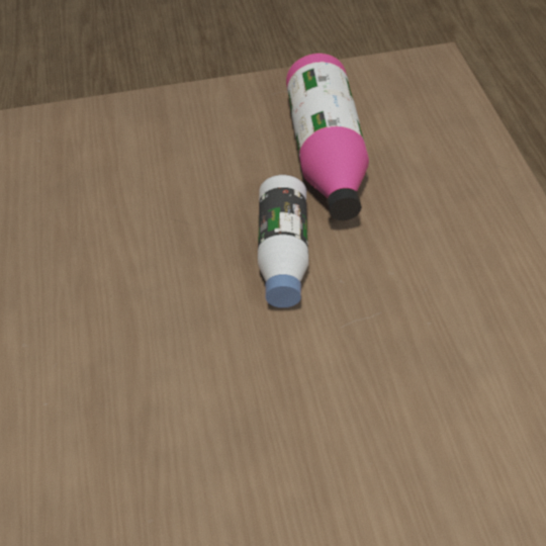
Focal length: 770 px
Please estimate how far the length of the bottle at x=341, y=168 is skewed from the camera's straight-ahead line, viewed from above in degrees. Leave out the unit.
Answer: 2
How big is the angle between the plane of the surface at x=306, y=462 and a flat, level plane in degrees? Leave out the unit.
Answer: 0
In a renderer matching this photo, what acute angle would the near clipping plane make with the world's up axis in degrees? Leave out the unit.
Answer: 51
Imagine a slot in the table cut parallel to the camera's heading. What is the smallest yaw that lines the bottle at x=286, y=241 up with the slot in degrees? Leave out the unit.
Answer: 4
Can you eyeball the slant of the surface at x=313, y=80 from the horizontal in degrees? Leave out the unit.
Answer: 14
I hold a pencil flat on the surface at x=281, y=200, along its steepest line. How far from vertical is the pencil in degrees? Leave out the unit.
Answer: 90
